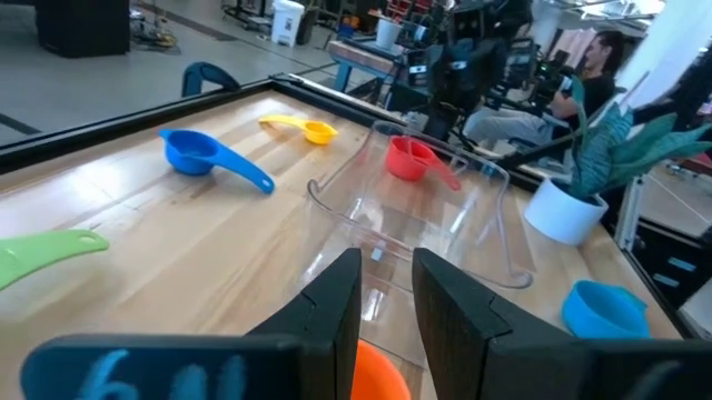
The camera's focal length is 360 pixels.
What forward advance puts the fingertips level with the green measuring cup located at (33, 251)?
11.2 centimeters

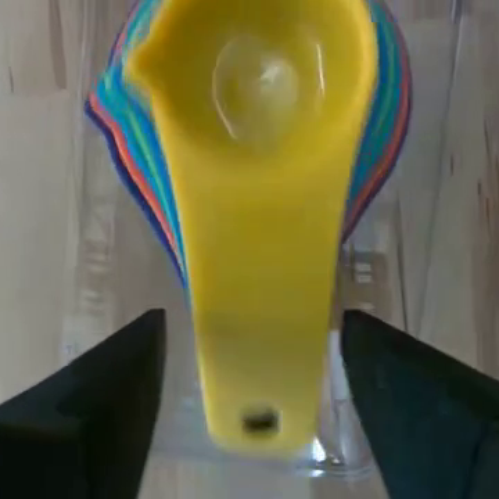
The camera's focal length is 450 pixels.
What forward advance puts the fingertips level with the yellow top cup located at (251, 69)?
2.3 centimeters

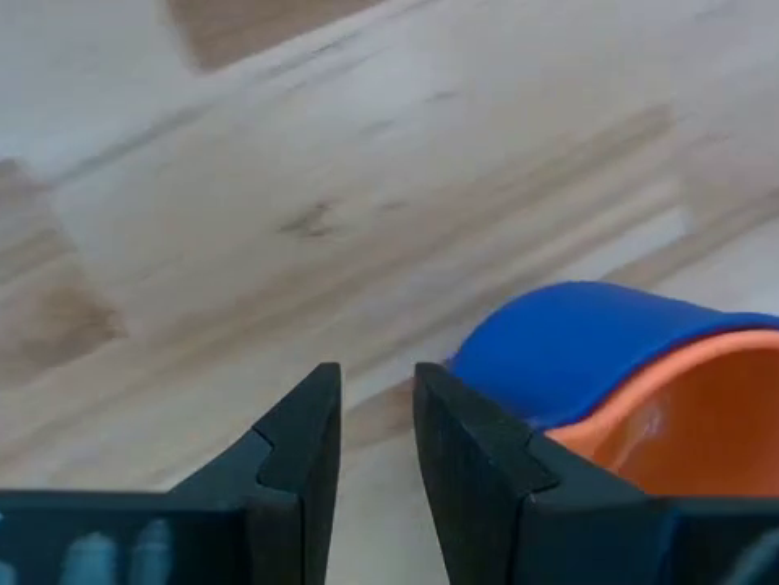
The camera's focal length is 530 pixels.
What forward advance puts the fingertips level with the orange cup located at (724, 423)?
1.7 centimeters

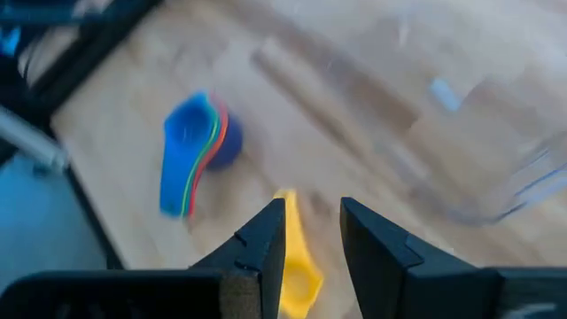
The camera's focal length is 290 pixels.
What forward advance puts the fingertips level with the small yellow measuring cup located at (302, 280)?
14.3 centimeters

